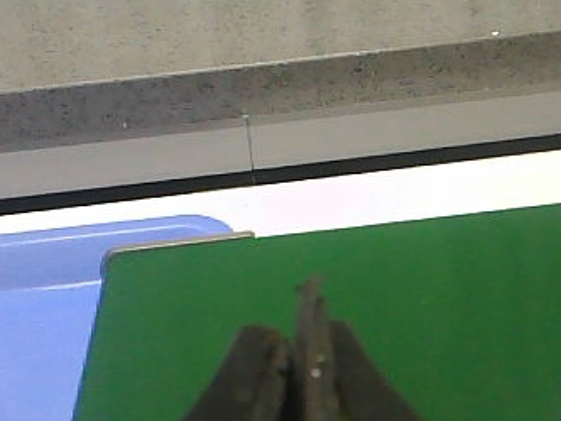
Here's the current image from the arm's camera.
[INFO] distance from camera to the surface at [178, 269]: 41.9 cm
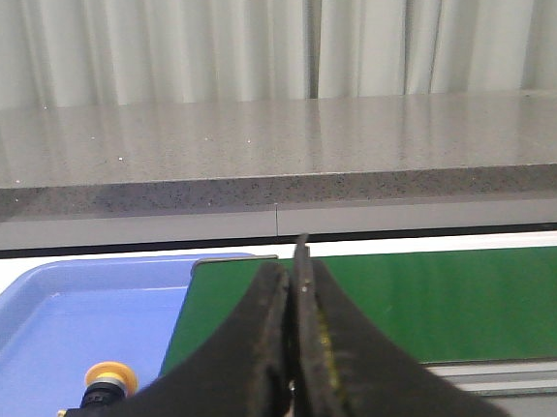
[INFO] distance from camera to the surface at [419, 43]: 109.5 cm
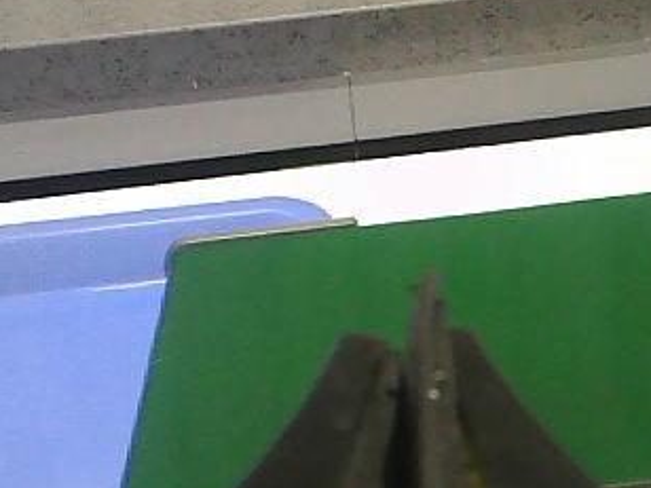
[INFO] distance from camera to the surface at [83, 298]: 53.4 cm
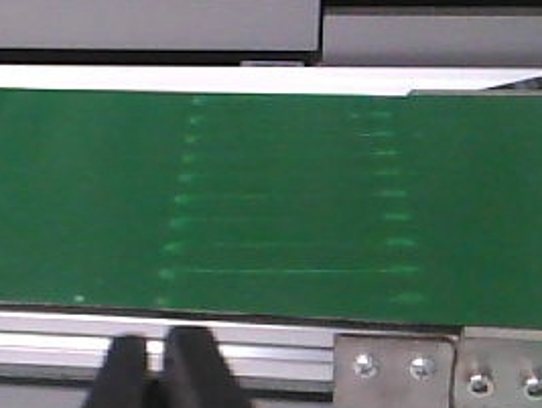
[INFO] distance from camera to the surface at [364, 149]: 38.7 cm
